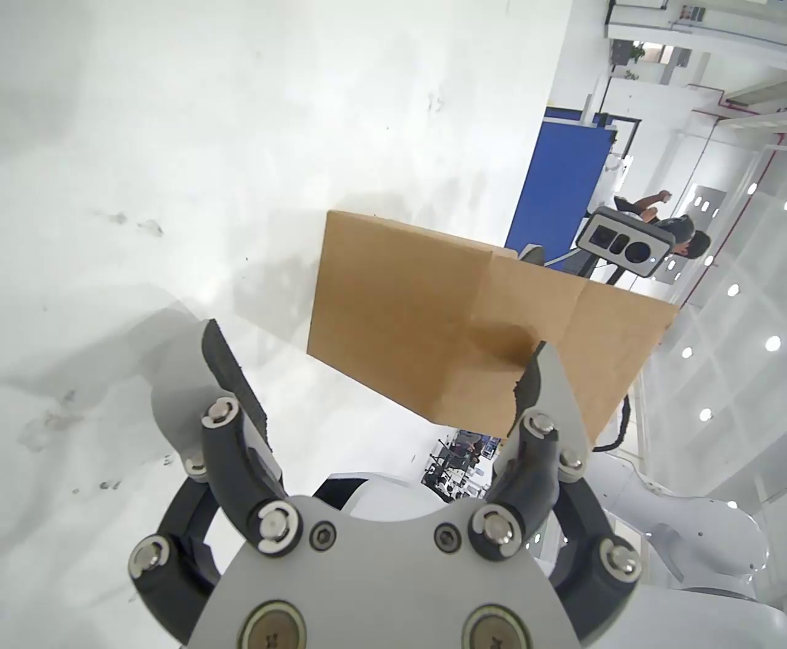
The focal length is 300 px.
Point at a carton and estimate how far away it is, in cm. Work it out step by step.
Location: (395, 308)
Endpoints: (315, 298), (635, 377)
Apparent size = √((635 − 315)² + (377 − 298)²) = 330 px
Real size ≈ 15.7 cm
Distance = focal length × real size ÷ apparent size = 300 × 15.7 ÷ 330 = 14.3 cm
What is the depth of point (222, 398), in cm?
8.3
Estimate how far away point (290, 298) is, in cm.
14.2
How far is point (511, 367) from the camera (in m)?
0.129
